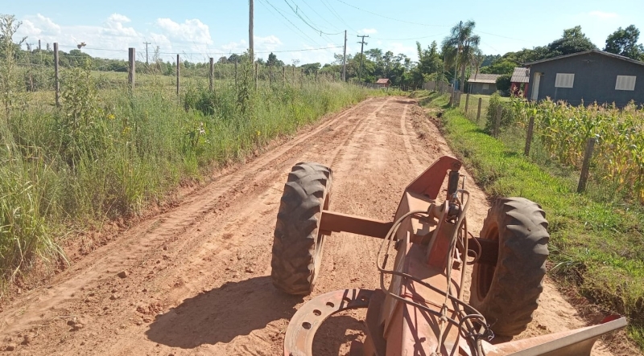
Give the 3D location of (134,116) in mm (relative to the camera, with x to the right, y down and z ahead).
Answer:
(-3178, -1052, 7977)

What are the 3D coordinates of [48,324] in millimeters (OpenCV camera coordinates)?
(-2246, 1204, 3861)

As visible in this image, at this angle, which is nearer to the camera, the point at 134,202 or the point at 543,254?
the point at 543,254

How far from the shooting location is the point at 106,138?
22.2ft

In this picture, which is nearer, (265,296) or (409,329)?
(409,329)

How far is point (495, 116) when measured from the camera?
55.5 feet

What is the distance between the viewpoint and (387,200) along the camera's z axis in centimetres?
800

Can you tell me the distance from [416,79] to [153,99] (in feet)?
226

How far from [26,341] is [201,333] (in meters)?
1.31

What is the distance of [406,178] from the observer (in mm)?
9617

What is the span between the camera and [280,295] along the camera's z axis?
4.50m

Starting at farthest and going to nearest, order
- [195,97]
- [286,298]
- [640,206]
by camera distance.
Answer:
[195,97] → [640,206] → [286,298]

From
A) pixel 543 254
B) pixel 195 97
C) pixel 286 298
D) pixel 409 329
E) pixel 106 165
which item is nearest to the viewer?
pixel 409 329

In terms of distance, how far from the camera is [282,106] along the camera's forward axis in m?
15.2

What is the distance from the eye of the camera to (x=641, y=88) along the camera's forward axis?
115 ft

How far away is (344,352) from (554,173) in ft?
28.9

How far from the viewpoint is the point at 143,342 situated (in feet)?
12.0

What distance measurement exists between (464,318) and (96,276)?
12.7 feet

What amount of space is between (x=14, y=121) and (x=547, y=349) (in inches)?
268

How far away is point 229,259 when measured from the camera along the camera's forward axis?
534 cm

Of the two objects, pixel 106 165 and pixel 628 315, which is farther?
pixel 106 165

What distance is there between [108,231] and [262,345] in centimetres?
314

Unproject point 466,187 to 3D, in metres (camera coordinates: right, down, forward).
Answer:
(2.93, 0.20, 9.54)
